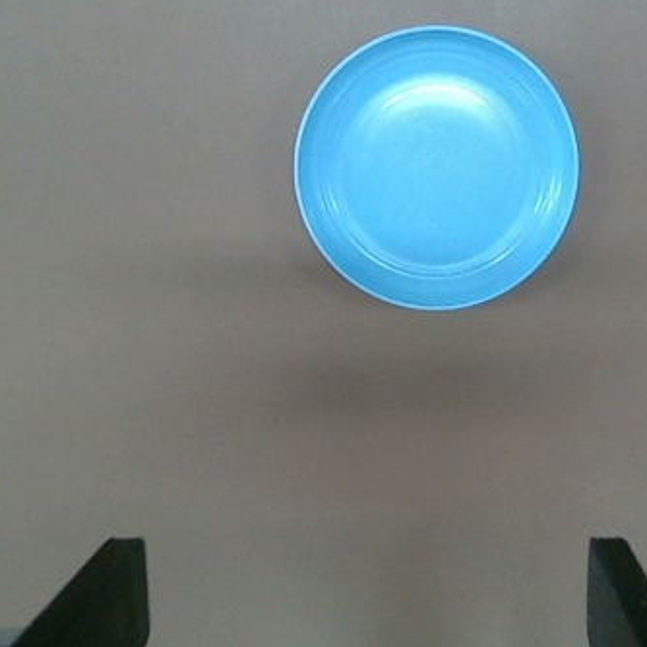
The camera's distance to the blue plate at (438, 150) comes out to 53.3 cm.
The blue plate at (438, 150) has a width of 19.6 cm.
